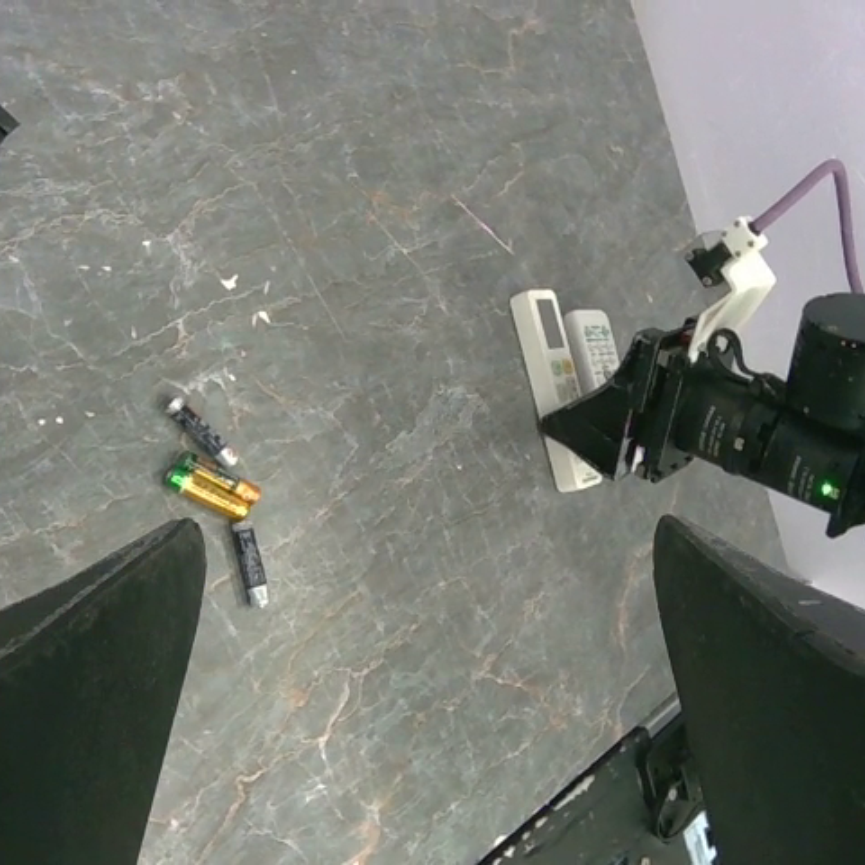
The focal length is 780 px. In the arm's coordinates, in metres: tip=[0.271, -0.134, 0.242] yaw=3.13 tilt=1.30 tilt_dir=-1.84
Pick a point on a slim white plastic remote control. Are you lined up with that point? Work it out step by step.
Slim white plastic remote control: pixel (537, 314)
Where the gripper would land if it went straight down: (38, 615)
Gap right in the image: about 0.309 m
Gap up in the image: about 0.233 m
Image right, in the arm's axes = (cos(yaw), sin(yaw)) = (cos(3.13), sin(3.13)) = (-1.000, 0.012)
Image up, in the arm's axes = (-sin(yaw), cos(yaw)) = (-0.012, -1.000)
Move = gap right * image right + gap up * image up = 0.309 * (-1.000, 0.012) + 0.233 * (-0.012, -1.000) = (-0.312, -0.229) m
Target = tip + move = (0.271, -0.134) + (-0.312, -0.229) = (-0.041, -0.363) m
Length of the move = sqrt((-0.312)^2 + (-0.229)^2) = 0.387 m
Lined up (within 0.02 m)? 0.387 >= 0.02, so no
